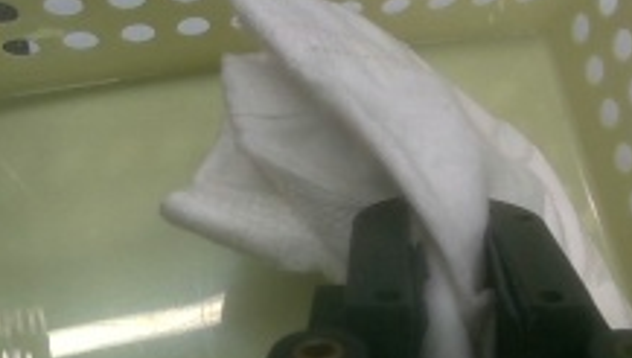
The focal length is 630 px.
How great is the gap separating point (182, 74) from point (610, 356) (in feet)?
0.53

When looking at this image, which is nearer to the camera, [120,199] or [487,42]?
[120,199]

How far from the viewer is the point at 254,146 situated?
0.12m

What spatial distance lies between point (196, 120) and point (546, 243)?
13.4 cm

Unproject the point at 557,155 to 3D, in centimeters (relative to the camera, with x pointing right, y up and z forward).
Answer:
(8.1, 0.8, 20.6)

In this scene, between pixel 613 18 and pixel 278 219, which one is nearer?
pixel 278 219

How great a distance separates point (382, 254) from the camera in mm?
88

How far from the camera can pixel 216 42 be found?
0.631ft

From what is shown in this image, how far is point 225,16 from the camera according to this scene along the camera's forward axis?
18.3cm

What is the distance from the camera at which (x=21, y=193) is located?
18.9 centimetres

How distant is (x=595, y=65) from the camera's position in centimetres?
19.3

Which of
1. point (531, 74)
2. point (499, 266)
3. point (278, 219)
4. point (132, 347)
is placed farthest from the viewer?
point (531, 74)

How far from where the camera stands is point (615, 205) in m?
0.19

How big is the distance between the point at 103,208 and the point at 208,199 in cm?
7.3

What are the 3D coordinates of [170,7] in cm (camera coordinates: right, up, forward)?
(-3.8, 4.5, 17.6)

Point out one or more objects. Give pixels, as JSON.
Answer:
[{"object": "cloth", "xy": [377, 141]}]

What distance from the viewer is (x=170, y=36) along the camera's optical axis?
186mm

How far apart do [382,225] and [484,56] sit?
0.452ft
